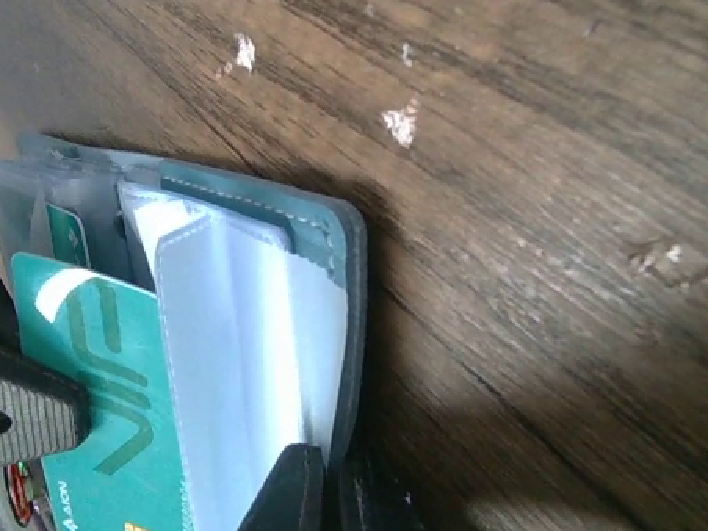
Q1. If the sleeve at (249, 339) tows the teal card at (115, 417) behind it, which way is the pair heading in the image, left or right?
A. right
B. left
A1. A. right

Q2. If the image is split into two equal columns numbered 0 and 1 from the left, which holds the teal card at (115, 417), column 1 or column 0?
A. column 1
B. column 0
A2. B. column 0

